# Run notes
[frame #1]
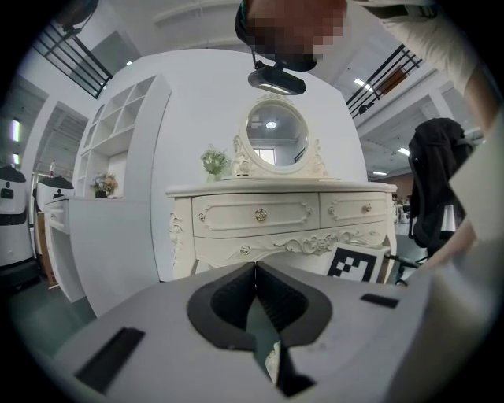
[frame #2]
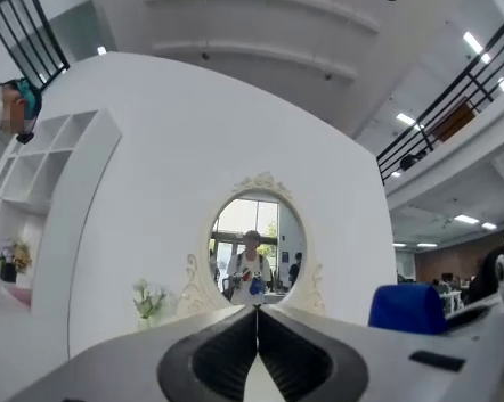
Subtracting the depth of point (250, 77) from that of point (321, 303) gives -3168 millimeters.
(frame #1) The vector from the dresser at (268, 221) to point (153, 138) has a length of 1107 millimeters.
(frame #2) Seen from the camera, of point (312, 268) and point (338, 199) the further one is point (338, 199).
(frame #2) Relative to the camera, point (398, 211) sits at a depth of 2777 millimeters.
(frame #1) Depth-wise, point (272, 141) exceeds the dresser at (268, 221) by 457 millimeters.
